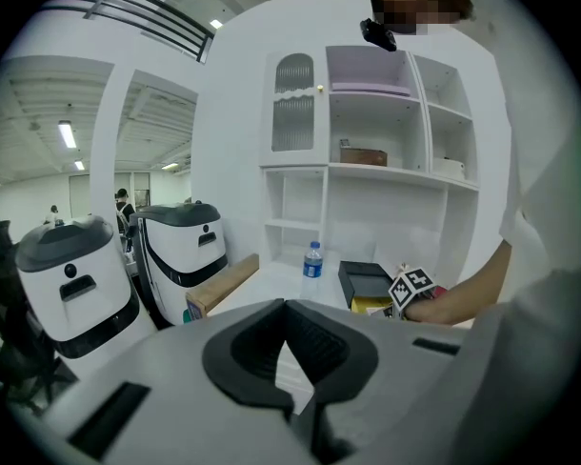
Of the point at (x=270, y=272) and the container seen at (x=370, y=301), which sits deeper in the scene? Reply in plain English.
That would be the point at (x=270, y=272).
Which sits closer to the camera, the point at (x=266, y=106) or the point at (x=350, y=179), in this frame? Reply in plain English.
The point at (x=266, y=106) is nearer the lens.
Which of these two is further from the camera: the point at (x=227, y=111), the point at (x=335, y=220)? Reply in plain English.
The point at (x=227, y=111), by depth.
ok so the point at (x=284, y=255) and the point at (x=309, y=164), which one is further away from the camera in this shot
Reply in plain English.
The point at (x=284, y=255) is more distant.
